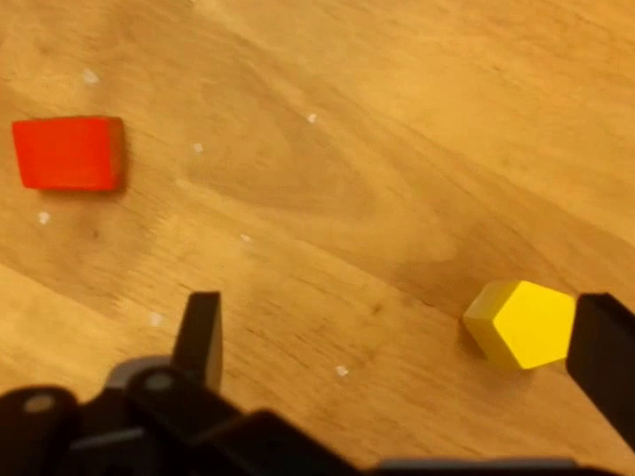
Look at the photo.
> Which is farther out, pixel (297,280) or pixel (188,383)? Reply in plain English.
I'd go with pixel (297,280).
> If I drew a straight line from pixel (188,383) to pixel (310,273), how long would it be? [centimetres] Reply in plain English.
Around 22.3 cm.
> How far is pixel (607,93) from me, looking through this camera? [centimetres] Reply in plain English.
Close to 36.0 cm.
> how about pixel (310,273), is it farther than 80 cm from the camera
no
